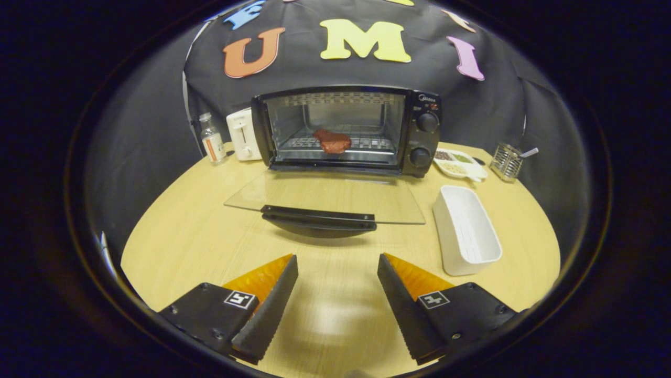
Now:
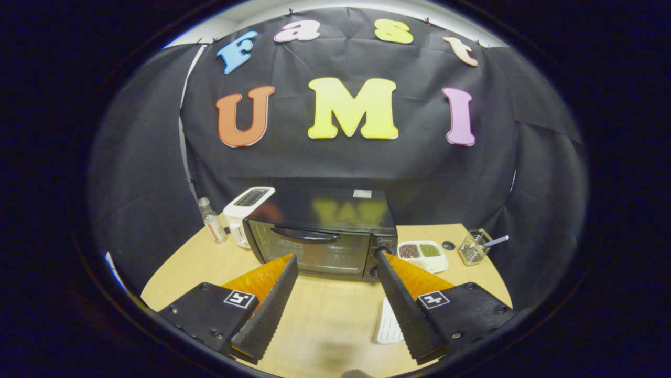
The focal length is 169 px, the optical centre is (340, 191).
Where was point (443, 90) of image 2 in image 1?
[448, 37]
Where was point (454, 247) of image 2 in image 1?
[484, 163]
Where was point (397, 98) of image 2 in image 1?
[406, 36]
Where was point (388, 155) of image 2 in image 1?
[402, 75]
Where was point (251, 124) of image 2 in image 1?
[260, 55]
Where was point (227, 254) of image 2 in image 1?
[224, 173]
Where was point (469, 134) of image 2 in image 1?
[478, 72]
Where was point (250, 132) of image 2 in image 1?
[259, 61]
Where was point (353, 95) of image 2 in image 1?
[364, 30]
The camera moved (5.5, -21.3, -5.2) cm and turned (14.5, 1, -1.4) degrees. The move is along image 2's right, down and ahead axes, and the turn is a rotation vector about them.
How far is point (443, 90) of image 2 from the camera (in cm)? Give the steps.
In image 1: (448, 37)
Lens distortion: too large to triangulate
Estimated depth ~ 48.1 cm
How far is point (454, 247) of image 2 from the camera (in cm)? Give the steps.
In image 1: (484, 163)
Lens distortion: too large to triangulate
Estimated depth ~ 46.4 cm
